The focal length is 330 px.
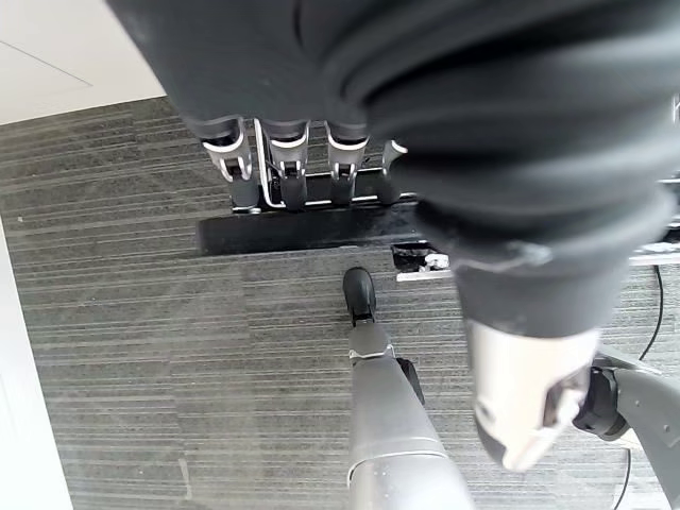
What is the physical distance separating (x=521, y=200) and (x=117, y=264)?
0.942 m

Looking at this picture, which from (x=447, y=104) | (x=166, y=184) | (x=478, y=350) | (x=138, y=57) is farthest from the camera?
(x=166, y=184)

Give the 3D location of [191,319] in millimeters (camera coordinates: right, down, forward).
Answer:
(-379, 111, 807)

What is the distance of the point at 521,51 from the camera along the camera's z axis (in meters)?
0.049

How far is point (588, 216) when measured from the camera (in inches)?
2.62

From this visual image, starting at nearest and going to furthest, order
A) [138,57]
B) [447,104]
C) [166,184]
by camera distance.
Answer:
[447,104], [138,57], [166,184]

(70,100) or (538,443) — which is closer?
(538,443)

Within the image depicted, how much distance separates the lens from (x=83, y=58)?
54.5 cm

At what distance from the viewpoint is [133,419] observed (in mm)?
879

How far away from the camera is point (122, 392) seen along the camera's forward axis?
2.847 feet

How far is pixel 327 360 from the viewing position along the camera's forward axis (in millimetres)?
790

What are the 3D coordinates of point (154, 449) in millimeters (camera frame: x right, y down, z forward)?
(-518, 476, 890)

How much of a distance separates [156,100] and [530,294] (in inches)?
34.41

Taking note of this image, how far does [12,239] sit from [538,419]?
3.788 feet

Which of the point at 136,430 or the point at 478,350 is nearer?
the point at 478,350

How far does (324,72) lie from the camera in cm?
6.7

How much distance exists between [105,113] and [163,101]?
140 mm

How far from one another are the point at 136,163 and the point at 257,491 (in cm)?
87.5

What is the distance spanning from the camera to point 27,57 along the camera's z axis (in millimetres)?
520

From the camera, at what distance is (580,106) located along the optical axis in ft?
0.168

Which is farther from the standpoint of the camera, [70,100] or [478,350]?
[70,100]

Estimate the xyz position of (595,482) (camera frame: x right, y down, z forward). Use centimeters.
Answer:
(60.0, 50.3, 78.4)

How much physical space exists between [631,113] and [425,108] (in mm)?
33
